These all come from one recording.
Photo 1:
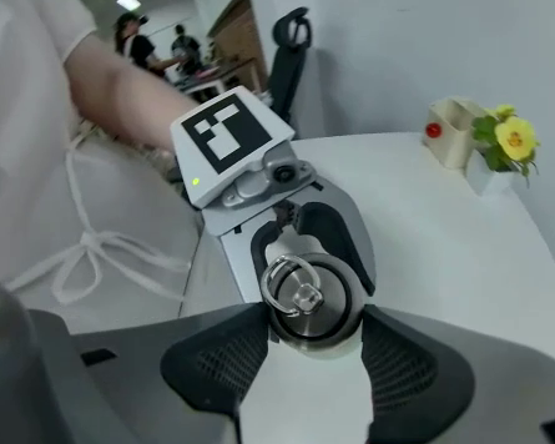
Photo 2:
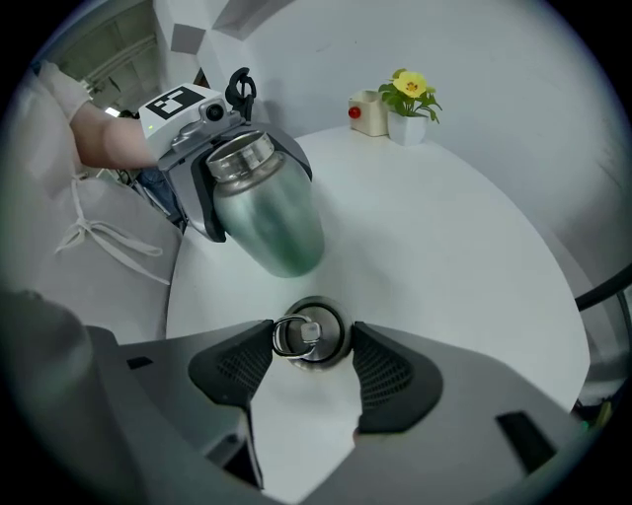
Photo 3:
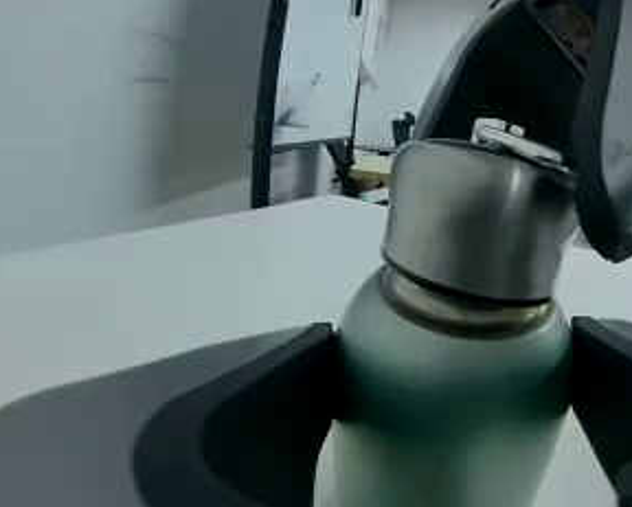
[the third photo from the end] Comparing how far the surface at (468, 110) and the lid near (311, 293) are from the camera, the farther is the surface at (468, 110).
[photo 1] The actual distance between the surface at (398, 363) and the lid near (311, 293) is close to 2.0 inches.
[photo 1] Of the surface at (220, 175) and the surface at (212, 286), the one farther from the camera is the surface at (212, 286).
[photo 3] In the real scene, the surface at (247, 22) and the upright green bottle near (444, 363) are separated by 51.1 inches, point to point.
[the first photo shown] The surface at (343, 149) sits 14.9 inches from the camera.
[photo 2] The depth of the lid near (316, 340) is 3.3 inches.
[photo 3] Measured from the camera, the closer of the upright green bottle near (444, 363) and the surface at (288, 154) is the upright green bottle near (444, 363).
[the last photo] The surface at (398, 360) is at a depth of 3.6 inches.
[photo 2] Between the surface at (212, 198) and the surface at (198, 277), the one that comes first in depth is the surface at (212, 198).
